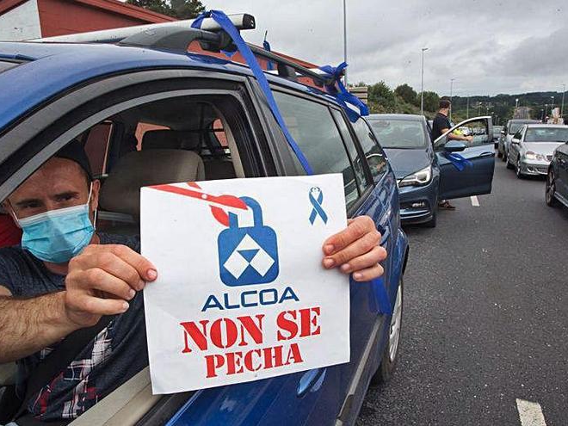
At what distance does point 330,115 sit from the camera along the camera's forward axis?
2.38 metres

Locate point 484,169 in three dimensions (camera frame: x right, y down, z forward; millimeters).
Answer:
(2727, -596, 6002)

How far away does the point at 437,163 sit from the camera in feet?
19.8

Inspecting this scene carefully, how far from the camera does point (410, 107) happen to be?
177 ft

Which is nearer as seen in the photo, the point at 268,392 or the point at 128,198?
the point at 268,392

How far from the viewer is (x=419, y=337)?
3.18m

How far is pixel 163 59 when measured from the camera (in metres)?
1.13

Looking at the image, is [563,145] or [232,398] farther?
[563,145]

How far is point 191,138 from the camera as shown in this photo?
79.3 inches

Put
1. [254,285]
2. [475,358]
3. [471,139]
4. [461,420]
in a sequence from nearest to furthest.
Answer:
1. [254,285]
2. [461,420]
3. [475,358]
4. [471,139]

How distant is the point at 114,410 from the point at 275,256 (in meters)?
0.45

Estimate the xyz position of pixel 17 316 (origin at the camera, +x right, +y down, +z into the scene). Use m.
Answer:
(-0.58, 0.22, 0.97)

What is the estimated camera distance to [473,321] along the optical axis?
339 centimetres

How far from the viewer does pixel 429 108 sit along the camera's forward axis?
67202 mm

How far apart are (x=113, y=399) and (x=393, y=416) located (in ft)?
6.08

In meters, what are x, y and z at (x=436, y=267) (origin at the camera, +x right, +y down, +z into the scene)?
(1.59, 0.56, 4.60)

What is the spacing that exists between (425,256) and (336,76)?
3146mm

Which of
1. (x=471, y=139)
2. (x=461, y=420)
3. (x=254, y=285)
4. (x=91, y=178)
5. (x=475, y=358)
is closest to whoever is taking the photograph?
(x=254, y=285)

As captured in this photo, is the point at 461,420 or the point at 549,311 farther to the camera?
the point at 549,311

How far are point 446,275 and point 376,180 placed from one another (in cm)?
205

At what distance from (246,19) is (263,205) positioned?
790 mm

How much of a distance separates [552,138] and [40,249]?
43.4 feet

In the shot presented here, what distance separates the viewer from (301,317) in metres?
0.98
